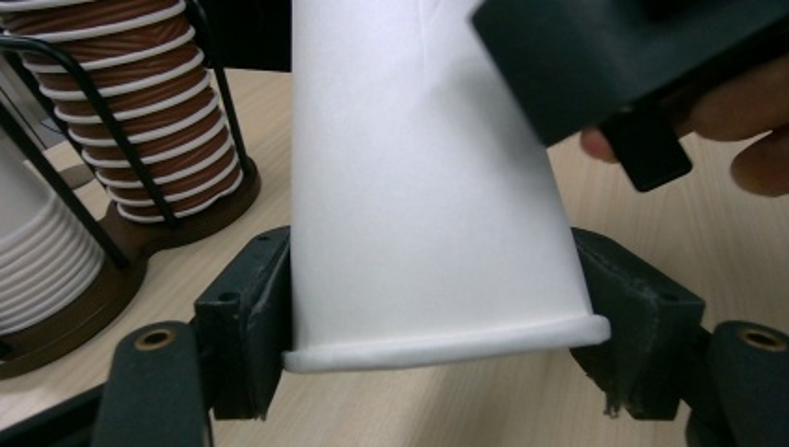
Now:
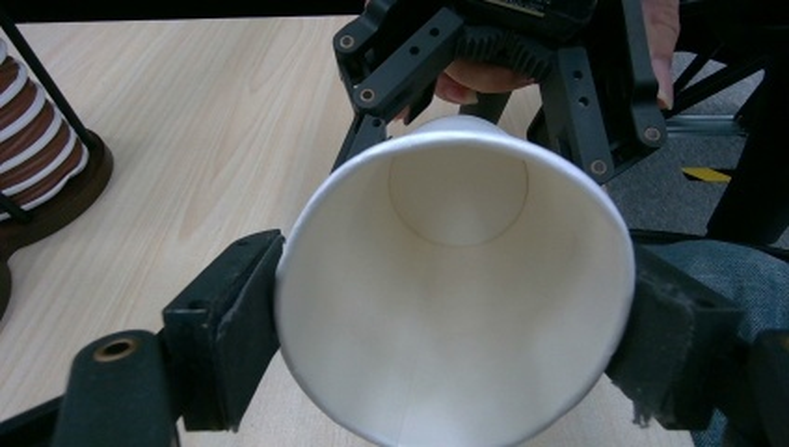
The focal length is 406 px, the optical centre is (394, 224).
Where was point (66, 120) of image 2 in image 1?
[234, 145]
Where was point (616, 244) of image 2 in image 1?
moved
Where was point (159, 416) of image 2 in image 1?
on the gripper
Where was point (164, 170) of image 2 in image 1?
hidden
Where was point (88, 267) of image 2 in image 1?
hidden
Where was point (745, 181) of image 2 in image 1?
out of view
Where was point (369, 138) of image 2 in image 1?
moved
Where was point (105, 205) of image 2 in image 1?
[240, 227]
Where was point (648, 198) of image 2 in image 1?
out of view
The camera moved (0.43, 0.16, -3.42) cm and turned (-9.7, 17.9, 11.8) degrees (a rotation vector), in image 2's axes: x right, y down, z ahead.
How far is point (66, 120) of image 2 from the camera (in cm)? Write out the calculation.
Same point in image 1: (234, 145)
Lens distortion: small
Corrected for the turn = (234, 145) rotated by (9.7, -17.9, -11.8) degrees = (22, 105)
Shift in x = 22 - 66 = -44 px
Pixels from centre = 22 - 394 = -372 px
Depth = (focal length * move right - pixels from centre * move ahead) / shift = (406 * 0.43 - (-372) * (-3.42)) / (-44) = (174.58 - 1272.24) / (-44) = -1097.66 / (-44) = 24.9 cm
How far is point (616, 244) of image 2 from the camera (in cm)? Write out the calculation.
Same point in image 1: it moved, so can't triangulate
Estimated depth ≈ 7.2 cm
